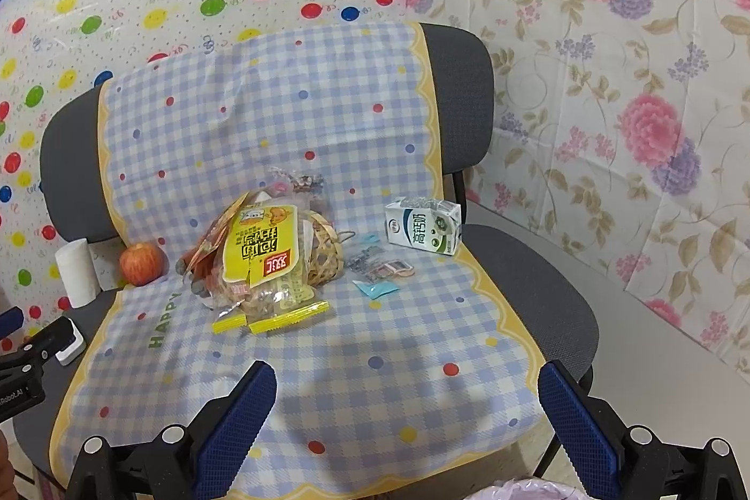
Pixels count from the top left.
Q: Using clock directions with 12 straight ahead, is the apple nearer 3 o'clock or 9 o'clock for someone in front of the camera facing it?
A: 3 o'clock.
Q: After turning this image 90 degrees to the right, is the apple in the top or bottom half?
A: Top.
